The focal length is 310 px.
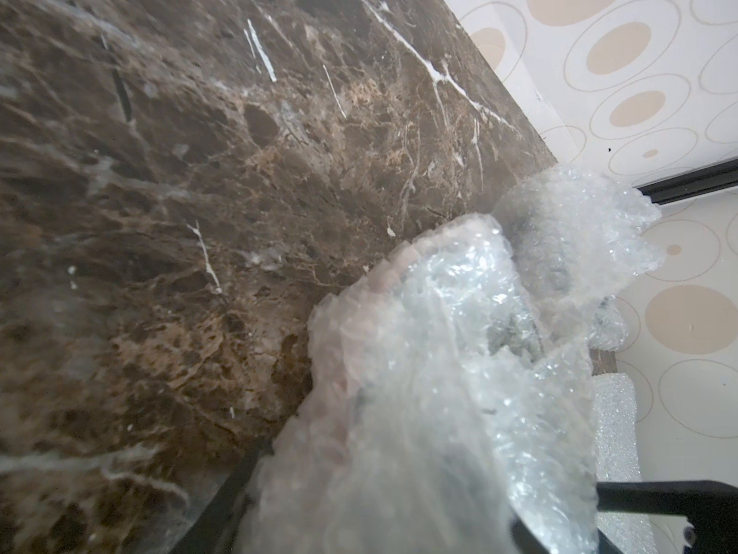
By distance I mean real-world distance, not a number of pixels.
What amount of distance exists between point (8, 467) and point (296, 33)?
0.187m

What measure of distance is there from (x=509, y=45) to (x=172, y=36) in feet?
1.291

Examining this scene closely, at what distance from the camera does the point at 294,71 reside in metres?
0.151

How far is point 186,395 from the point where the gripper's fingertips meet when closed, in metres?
0.057

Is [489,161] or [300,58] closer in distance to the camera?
[300,58]

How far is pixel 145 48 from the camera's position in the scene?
105 mm

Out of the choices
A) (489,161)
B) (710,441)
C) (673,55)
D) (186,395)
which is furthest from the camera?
(710,441)

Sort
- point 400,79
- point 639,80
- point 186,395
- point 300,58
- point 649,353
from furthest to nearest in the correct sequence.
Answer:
point 649,353, point 639,80, point 400,79, point 300,58, point 186,395

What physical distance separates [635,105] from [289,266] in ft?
1.799

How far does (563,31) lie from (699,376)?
516 millimetres

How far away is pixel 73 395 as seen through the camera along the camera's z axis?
0.079 meters

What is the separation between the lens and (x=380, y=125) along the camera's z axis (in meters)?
0.192

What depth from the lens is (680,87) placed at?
0.415m

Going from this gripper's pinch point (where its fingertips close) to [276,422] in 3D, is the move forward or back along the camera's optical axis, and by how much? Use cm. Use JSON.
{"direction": "forward", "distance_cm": 2.2}

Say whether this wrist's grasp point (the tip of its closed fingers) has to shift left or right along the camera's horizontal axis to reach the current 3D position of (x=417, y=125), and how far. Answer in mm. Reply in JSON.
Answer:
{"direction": "right", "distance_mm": 38}

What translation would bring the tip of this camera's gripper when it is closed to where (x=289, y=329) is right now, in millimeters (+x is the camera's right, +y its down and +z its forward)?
(-28, -30, 32)

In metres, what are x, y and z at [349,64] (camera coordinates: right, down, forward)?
(-0.012, -0.116, 0.181)

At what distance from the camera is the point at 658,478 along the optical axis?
50.6 centimetres

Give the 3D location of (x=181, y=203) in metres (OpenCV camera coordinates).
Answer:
(-0.066, -0.024, 0.106)

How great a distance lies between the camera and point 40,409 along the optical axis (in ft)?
0.245

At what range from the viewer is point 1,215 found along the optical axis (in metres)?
0.075

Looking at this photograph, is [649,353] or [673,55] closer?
[673,55]

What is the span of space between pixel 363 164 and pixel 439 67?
14.8cm

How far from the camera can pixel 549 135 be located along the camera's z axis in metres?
0.492

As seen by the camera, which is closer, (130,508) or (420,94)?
(130,508)

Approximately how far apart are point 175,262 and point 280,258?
3.9 cm

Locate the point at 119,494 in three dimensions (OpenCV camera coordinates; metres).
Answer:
(-0.070, 0.057, 0.083)
